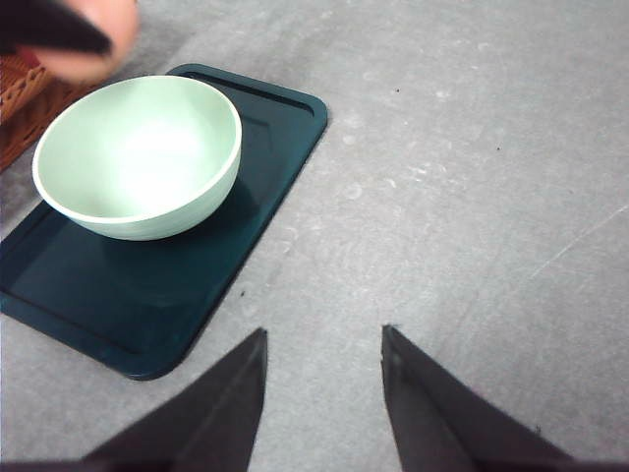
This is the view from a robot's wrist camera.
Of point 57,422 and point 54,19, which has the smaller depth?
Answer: Point 54,19
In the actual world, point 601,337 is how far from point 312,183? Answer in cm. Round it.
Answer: 22 cm
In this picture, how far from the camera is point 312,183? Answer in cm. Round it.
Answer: 35 cm
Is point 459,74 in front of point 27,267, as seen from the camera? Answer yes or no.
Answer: No
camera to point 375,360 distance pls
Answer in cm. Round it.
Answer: 27 cm
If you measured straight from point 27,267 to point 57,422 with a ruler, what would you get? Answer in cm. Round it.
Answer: 11 cm
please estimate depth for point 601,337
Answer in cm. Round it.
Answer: 28 cm
